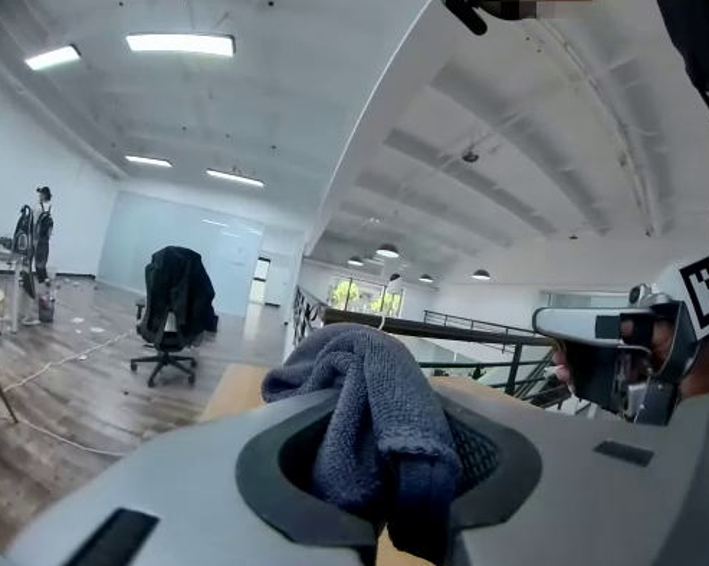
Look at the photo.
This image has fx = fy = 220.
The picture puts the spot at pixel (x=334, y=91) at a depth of 2.4 m.
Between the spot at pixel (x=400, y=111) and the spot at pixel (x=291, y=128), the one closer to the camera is the spot at pixel (x=400, y=111).
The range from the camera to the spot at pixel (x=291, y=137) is 3.5 m.
